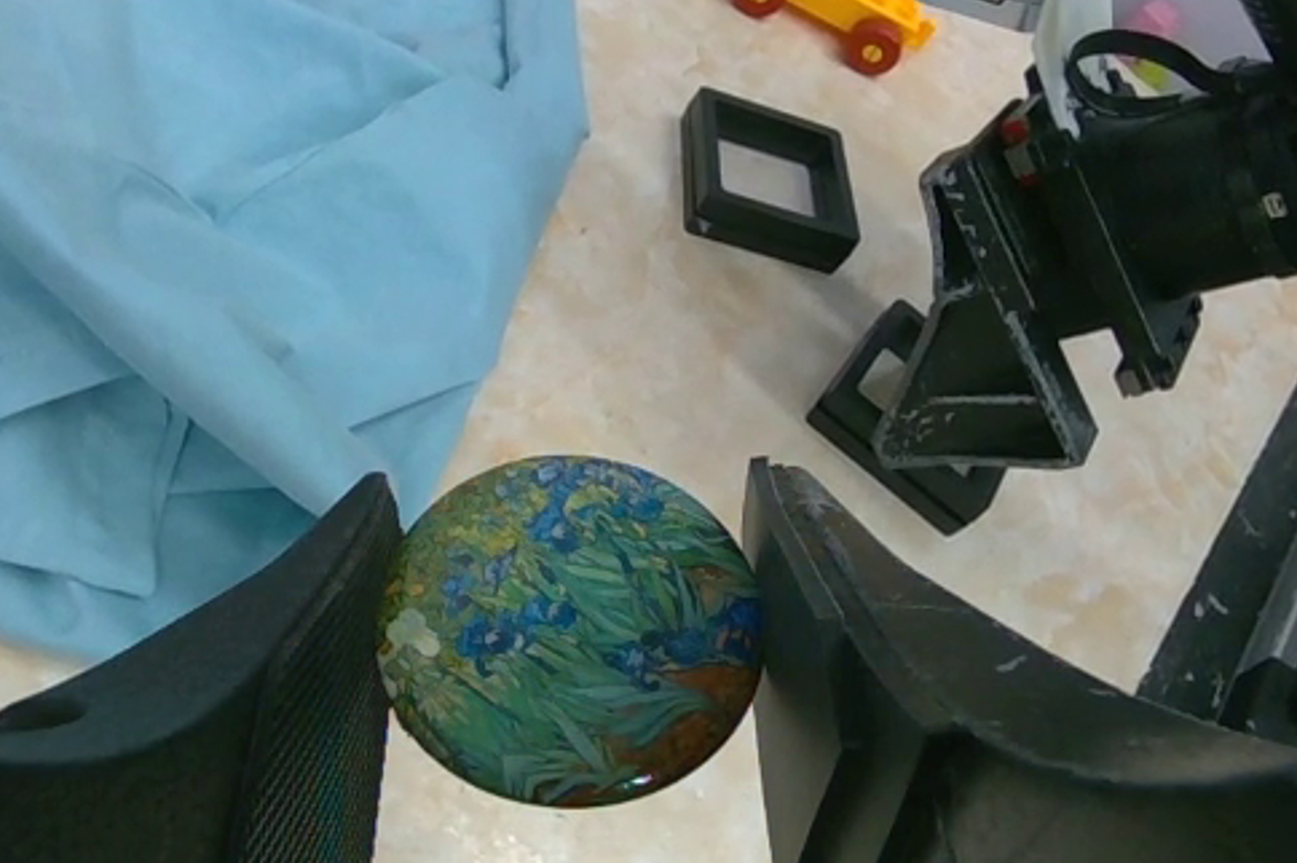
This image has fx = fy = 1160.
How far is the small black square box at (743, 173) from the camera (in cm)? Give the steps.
Physical size ~ 7.6 cm
Opposite edges: (683, 156), (853, 205)
Size in the image = sqrt((853 - 683)**2 + (205 - 156)**2) = 177 px
Distance = focal length * physical size / size in the image = 1160 * 7.6 / 177 = 49.8 cm
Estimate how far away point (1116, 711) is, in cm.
7.3
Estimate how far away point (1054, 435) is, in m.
0.356
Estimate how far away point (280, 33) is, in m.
0.408
